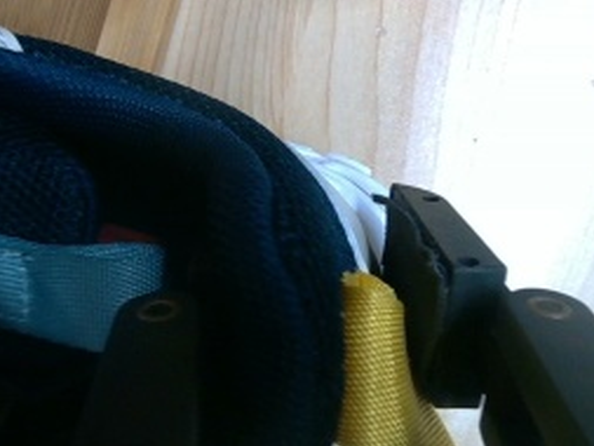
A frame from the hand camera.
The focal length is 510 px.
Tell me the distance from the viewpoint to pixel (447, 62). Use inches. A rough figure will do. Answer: 7 in
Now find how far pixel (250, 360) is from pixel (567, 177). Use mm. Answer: 140 mm
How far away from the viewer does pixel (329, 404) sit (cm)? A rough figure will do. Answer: 8 cm
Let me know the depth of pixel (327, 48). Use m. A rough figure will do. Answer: 0.18 m
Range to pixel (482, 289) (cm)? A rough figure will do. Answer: 8 cm
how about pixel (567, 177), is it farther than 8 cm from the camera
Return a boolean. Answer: true
